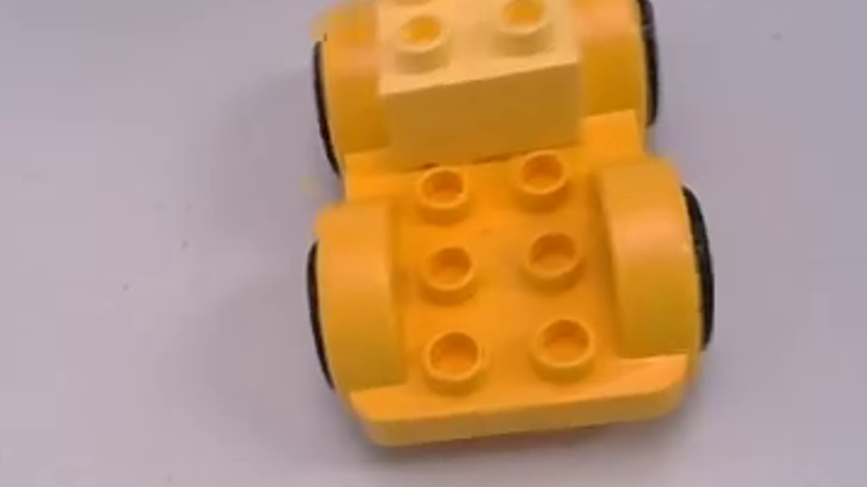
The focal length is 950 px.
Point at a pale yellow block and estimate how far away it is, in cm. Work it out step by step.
Position in the image: (475, 10)
Opposite edges: (381, 62), (574, 29)
Apparent size = sqrt((574 - 381)^2 + (62 - 29)^2) = 196 px
Real size: about 3.1 cm
Distance = focal length * real size / apparent size = 950 * 3.1 / 196 = 15.0 cm
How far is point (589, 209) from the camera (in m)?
0.152
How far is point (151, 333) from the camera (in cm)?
18.9
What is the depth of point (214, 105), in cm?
21.6
